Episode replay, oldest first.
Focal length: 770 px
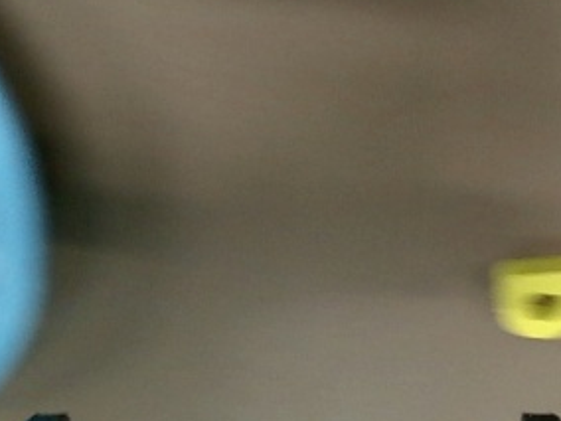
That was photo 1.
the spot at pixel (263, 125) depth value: 21.2 centimetres
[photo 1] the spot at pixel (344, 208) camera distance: 22.3 centimetres
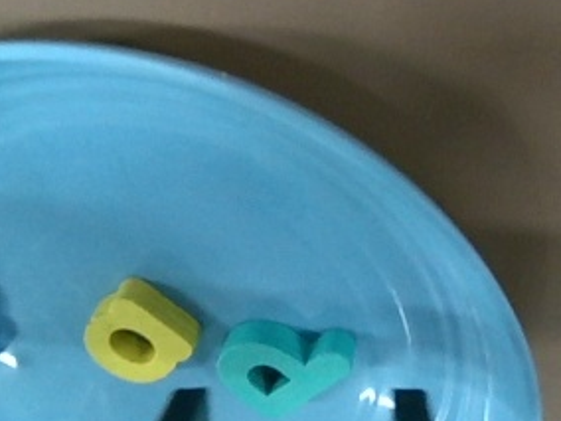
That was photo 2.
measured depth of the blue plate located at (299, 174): 16.6 centimetres
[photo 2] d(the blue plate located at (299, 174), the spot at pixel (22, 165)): 6.4 centimetres
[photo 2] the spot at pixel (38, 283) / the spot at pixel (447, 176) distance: 10.5 centimetres
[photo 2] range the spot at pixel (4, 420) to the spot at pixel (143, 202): 9.0 centimetres
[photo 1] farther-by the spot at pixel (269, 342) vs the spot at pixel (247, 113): 4.2 centimetres
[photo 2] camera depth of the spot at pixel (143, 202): 17.9 centimetres
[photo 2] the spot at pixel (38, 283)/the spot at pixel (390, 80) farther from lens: The spot at pixel (38, 283)
